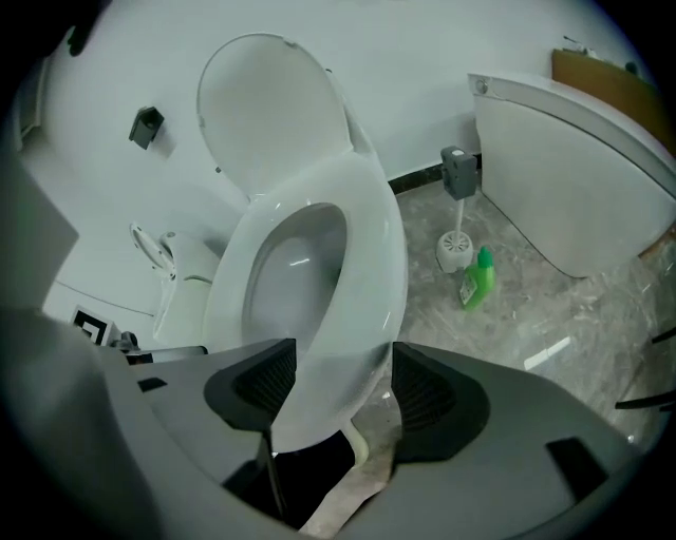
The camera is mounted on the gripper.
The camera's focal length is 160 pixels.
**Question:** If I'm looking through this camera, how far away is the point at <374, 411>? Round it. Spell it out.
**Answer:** thirty-six centimetres

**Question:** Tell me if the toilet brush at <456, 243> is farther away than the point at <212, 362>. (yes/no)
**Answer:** yes

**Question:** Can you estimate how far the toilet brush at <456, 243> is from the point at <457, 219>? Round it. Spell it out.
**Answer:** nine centimetres

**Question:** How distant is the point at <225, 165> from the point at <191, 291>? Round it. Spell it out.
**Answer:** seventy-one centimetres

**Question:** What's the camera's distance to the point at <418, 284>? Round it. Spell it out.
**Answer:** fifty centimetres

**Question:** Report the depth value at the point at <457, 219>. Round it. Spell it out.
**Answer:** thirty-five centimetres

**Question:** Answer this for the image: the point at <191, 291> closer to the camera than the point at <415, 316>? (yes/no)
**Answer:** no

